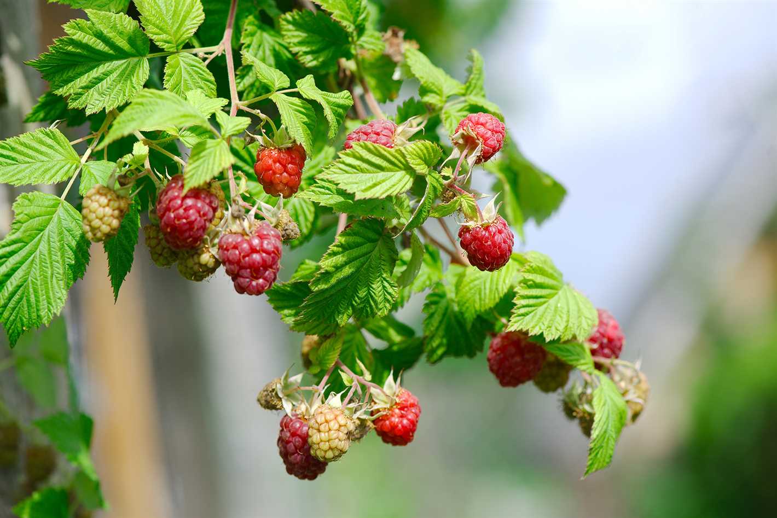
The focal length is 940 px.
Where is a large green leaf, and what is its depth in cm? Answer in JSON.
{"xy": [381, 168], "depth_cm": 30.2}
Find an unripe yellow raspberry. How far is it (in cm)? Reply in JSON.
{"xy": [103, 213], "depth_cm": 27.9}
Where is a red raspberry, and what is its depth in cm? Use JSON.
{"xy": [185, 214], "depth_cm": 26.9}
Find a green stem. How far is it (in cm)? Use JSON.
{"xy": [185, 51], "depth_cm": 30.8}
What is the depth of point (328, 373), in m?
0.328
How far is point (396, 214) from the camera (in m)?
0.308
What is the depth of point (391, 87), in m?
0.400
